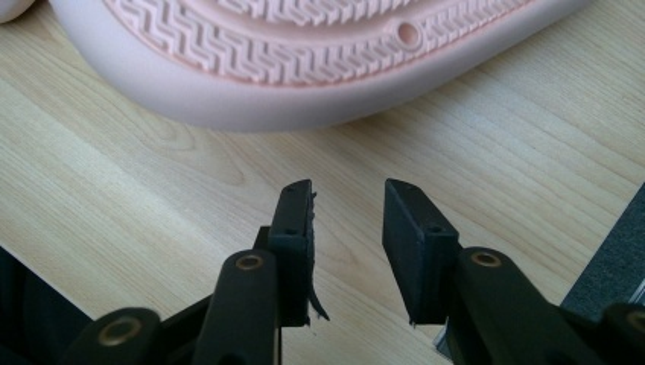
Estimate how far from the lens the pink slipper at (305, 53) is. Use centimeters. 9.9 centimeters
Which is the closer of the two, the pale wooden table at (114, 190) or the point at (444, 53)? The point at (444, 53)
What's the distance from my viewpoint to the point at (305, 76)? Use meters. 0.098 meters
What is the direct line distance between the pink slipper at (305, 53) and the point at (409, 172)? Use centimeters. 11.0 centimeters
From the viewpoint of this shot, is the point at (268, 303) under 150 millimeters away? Yep
